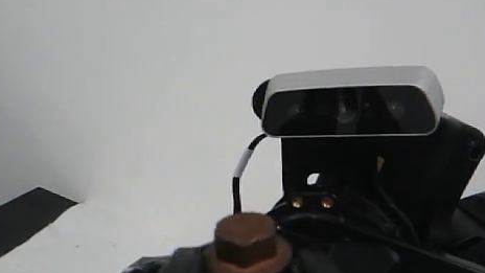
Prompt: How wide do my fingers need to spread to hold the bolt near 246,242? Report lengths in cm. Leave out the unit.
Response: 1.3

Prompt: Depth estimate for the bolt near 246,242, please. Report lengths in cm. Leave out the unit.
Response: 11.2

